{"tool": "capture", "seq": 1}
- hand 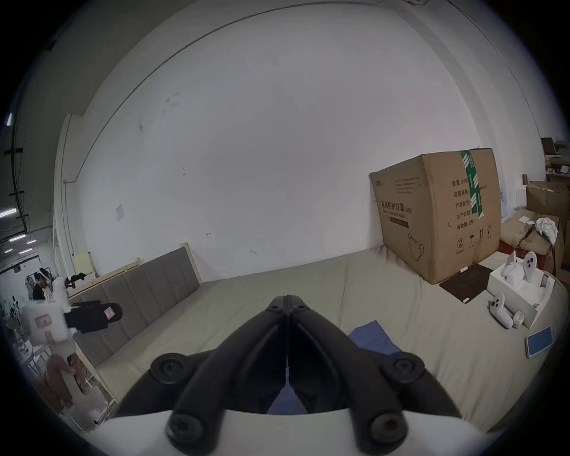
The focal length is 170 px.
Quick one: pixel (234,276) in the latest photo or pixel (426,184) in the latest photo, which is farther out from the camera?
pixel (234,276) in the latest photo
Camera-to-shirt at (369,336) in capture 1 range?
15.5 inches
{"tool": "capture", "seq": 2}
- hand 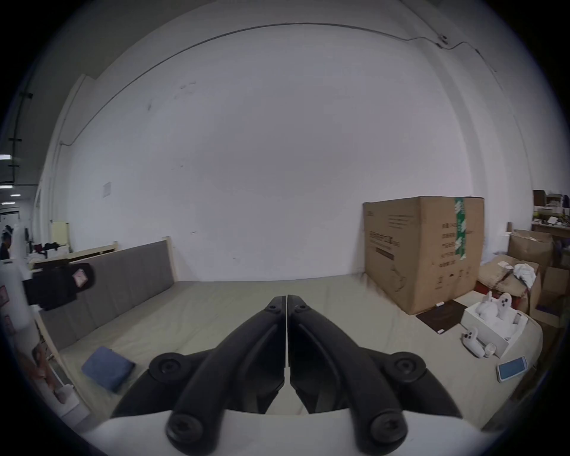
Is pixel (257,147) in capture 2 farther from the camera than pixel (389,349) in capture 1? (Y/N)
Y
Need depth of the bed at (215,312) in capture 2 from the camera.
29.2 inches
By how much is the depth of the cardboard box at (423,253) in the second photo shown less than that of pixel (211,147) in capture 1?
24.9 inches
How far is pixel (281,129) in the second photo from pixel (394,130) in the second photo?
35.3 inches
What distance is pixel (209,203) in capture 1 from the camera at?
48.1 inches
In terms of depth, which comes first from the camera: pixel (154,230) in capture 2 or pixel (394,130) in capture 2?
pixel (394,130) in capture 2
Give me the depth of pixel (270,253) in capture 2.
45.7 inches
